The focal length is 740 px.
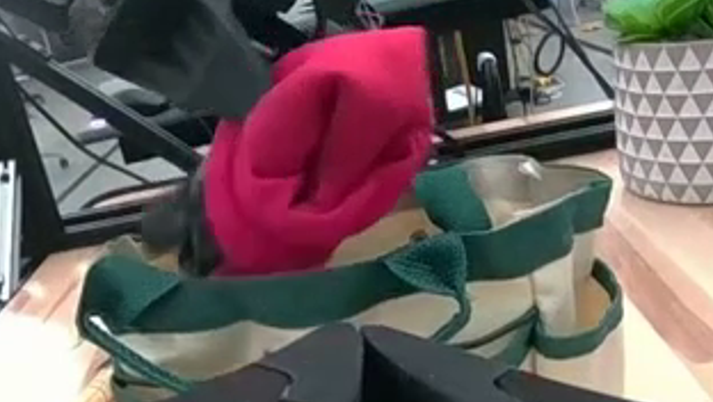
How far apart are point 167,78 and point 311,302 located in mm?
95

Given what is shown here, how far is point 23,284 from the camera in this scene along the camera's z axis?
69.4cm

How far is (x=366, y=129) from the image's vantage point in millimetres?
236

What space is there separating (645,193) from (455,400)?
0.595 m

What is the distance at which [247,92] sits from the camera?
0.243m

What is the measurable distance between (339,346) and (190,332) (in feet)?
0.561

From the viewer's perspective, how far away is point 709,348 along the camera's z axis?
414 mm

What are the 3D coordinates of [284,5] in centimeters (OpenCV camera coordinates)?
(-3.2, -8.4, 32.1)

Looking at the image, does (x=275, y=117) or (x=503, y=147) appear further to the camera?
(x=503, y=147)

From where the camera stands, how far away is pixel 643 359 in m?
0.414

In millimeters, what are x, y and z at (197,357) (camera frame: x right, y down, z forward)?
(-54, 53, 245)

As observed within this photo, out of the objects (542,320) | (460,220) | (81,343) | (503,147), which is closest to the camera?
(542,320)

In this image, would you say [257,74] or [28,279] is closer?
[257,74]

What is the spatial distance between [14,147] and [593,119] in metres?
0.602

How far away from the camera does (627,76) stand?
602 mm

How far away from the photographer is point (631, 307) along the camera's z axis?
46.8cm

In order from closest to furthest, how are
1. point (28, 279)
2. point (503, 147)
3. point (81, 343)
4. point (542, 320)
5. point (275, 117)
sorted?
point (275, 117), point (542, 320), point (81, 343), point (28, 279), point (503, 147)

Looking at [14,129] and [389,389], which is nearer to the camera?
[389,389]

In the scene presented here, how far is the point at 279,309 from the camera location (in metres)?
0.239

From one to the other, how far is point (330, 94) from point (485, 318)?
0.088 metres

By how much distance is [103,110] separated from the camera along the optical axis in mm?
733

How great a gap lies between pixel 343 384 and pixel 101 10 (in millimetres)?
232

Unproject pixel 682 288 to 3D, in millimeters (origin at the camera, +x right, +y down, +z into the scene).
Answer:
(201, 55, 479)
